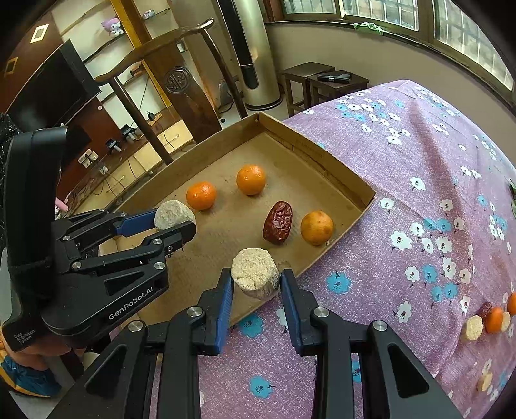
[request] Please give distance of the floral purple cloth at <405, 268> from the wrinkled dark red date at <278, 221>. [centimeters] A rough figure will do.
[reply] distance from the floral purple cloth at <405, 268> to the wrinkled dark red date at <278, 221> is roughly 15 centimeters
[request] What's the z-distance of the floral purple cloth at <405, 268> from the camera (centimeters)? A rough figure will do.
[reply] The floral purple cloth at <405, 268> sits 16 centimeters from the camera.
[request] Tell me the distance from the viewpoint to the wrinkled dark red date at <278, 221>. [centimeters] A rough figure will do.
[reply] Looking through the camera, the wrinkled dark red date at <278, 221> is about 19 centimeters away.
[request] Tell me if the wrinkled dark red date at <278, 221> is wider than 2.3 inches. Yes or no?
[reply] No
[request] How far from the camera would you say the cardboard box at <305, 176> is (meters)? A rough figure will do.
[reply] The cardboard box at <305, 176> appears at a camera distance of 0.24 meters.
